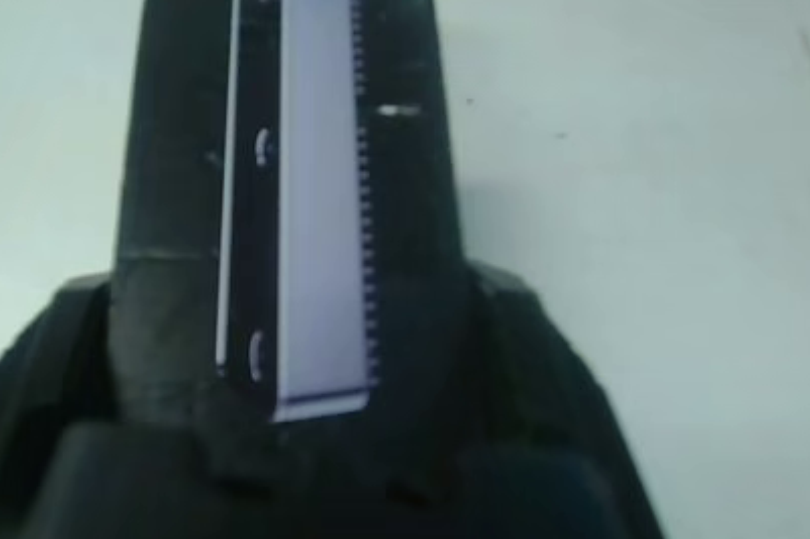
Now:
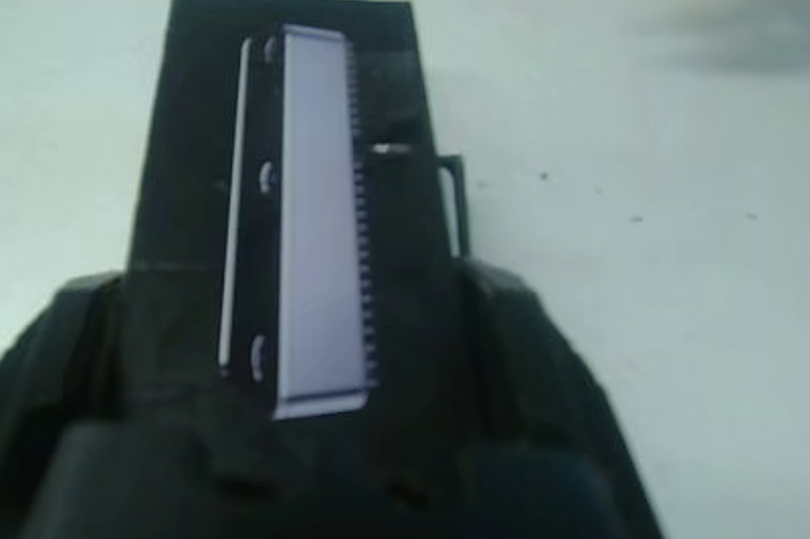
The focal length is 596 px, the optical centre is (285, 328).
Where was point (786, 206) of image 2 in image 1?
[708, 114]
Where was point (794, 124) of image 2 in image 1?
[718, 34]
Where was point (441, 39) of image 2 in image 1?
out of view
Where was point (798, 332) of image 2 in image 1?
[719, 232]
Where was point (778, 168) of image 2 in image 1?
[701, 78]
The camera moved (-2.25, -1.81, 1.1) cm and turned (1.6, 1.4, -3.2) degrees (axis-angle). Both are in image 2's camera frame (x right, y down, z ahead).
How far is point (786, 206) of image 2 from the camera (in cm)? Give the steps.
In image 1: (708, 114)
Lens distortion: small
With the camera's turn undone = (708, 114) rotated by (-1.6, -1.4, 3.2) degrees = (693, 159)
Shift in x = 693 − 786 = -93 px
Pixels from centre = 693 − 285 = 408 px
Depth = (focal length × move right − pixels from centre × move ahead) ÷ shift = (596 × (-2.25) − 408 × 1.1) ÷ (-93) = (-1341 − 448.8) ÷ (-93) = -1789.8 ÷ (-93) = 19.2 cm
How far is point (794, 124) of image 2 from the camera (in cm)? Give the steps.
In image 1: (718, 34)
Lens distortion: small
With the camera's turn undone = (718, 34) rotated by (-1.6, -1.4, 3.2) degrees = (706, 83)
Shift in x = 706 − 794 = -88 px
Pixels from centre = 706 − 285 = 421 px
Depth = (focal length × move right − pixels from centre × move ahead) ÷ shift = (596 × (-2.25) − 421 × 1.1) ÷ (-88) = (-1341 − 463.1) ÷ (-88) = -1804.1 ÷ (-88) = 20.5 cm
